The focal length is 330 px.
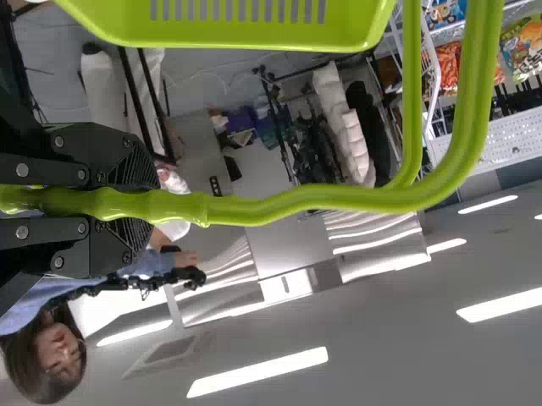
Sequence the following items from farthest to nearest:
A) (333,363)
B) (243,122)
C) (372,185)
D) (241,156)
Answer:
1. (241,156)
2. (243,122)
3. (372,185)
4. (333,363)

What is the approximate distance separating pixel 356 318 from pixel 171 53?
302.1 centimetres

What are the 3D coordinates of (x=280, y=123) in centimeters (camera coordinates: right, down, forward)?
(12.4, -90.5, 396.6)

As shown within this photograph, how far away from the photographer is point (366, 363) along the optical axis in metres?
2.553

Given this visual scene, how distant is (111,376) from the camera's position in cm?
381.0

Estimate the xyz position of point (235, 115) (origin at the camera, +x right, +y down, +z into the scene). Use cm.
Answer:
(-43.7, -107.1, 421.8)

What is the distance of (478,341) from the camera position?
2.384 metres

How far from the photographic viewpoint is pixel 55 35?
1.982 meters

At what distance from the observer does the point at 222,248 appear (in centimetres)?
390.7

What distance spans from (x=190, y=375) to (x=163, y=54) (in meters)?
2.902

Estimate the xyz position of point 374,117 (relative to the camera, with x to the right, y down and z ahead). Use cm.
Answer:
(98.9, -78.5, 314.6)

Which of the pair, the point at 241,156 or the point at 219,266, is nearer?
the point at 219,266

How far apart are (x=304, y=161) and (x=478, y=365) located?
2.054 m

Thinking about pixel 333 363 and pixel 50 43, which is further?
pixel 333 363

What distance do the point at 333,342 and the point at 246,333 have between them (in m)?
1.248

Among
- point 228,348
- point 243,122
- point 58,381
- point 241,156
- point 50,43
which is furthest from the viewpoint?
point 241,156

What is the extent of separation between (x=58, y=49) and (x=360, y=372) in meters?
3.049

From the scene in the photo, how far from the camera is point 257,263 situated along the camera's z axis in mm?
3953

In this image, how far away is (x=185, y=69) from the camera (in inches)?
113.43

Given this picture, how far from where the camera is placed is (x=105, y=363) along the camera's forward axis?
14.237 ft

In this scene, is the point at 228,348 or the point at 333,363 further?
the point at 228,348

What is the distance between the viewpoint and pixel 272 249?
394.2cm

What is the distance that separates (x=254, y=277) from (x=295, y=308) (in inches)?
30.91
